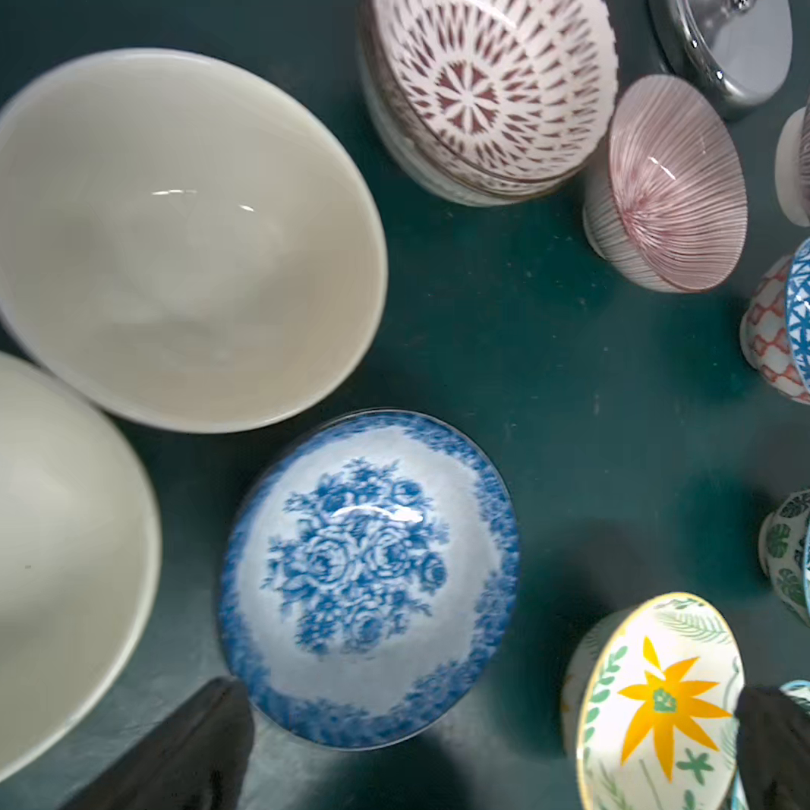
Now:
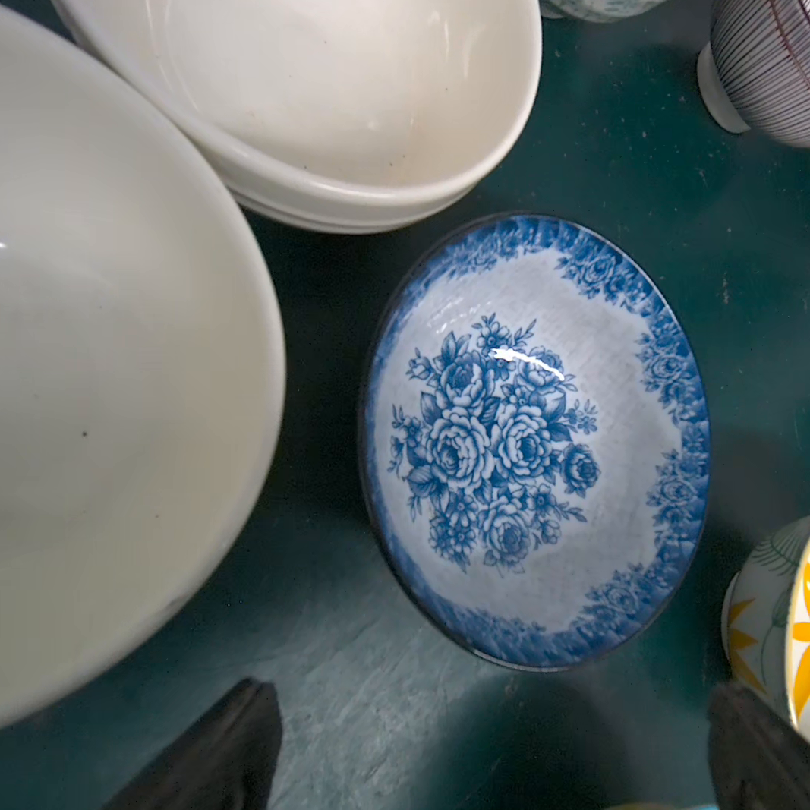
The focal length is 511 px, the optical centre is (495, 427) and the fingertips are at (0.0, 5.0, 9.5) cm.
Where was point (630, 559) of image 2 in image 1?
[452, 655]
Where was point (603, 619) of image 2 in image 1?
[416, 705]
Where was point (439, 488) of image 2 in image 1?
[310, 592]
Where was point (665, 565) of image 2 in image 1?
[472, 664]
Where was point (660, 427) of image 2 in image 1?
[488, 550]
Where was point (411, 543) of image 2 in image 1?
[268, 647]
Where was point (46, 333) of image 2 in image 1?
[2, 497]
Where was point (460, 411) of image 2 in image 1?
[334, 529]
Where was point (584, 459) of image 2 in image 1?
[437, 564]
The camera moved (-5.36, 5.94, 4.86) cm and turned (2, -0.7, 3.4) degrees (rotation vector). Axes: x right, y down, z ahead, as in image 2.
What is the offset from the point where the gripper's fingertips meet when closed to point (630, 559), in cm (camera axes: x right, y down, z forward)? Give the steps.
In image 1: (452, 655)
Lens distortion: small
Without the rotation = (452, 655) rotated by (-2, 0.7, -3.4) degrees = (472, 679)
Parallax in x = 472 - 630 = -158 px
Pixels from centre = 472 - 495 = -23 px
Depth = (focal length · move right - pixels from centre · move ahead) / parallax = (511 · (-5.36) - (-23) · 4.86) / (-158) = (-2738.96 - (-111.78)) / (-158) = -2627.18 / (-158) = 16.6 cm
Right of the camera ≈ 4.4 cm
Down from the camera ≈ 4.0 cm
Offset = (right, down, depth) - fingertips = (4.4, 4.0, 16.6) - (0.0, 5.0, 9.5) = (4.4, -1.0, 7.1) cm
Between the fingers? no
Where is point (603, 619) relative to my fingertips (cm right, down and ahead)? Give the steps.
In image 1: (416, 705)
Lens distortion: small
Without the rotation = (416, 705) rotated by (-2, 0.7, -3.4) degrees = (438, 732)
Parallax in x = 438 - 603 = -165 px
Pixels from centre = 438 - 495 = -57 px
Depth = (focal length · move right - pixels from centre · move ahead) / parallax = (511 · (-5.36) - (-57) · 4.86) / (-165) = (-2738.96 - (-277.02)) / (-165) = -2461.94 / (-165) = 14.9 cm
Right of the camera ≈ 3.2 cm
Down from the camera ≈ 5.2 cm
Offset = (right, down, depth) - fingertips = (3.2, 5.2, 14.9) - (0.0, 5.0, 9.5) = (3.2, 0.2, 5.4) cm
Between the fingers? no
